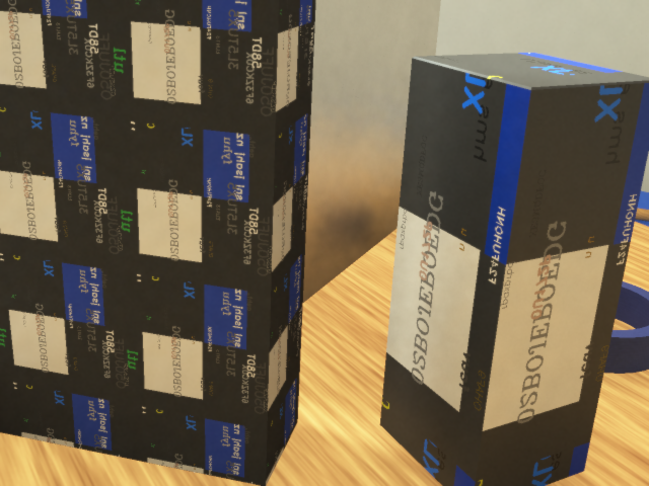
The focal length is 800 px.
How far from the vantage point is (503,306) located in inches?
12.49

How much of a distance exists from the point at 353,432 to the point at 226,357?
0.10 meters

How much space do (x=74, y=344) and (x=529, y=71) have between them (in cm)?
23.0

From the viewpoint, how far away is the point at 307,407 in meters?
0.43

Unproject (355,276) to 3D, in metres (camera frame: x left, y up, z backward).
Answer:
(-0.023, -0.025, -0.591)

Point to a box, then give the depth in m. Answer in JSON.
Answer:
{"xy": [509, 261], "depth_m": 0.310}

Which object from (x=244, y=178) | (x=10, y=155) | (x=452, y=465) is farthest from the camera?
(x=452, y=465)

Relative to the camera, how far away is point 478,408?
338 millimetres

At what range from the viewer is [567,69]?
33.1 centimetres

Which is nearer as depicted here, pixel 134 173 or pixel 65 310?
pixel 134 173

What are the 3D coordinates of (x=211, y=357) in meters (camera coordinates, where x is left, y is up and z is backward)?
(0.049, -0.050, -0.346)

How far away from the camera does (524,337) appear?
0.33 metres

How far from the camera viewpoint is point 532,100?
0.29 m

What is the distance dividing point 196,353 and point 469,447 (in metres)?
0.12

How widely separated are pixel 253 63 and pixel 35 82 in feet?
0.30

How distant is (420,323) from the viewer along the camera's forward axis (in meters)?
0.37

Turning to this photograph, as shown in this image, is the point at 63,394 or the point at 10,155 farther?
the point at 63,394

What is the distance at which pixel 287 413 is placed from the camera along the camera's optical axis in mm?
386
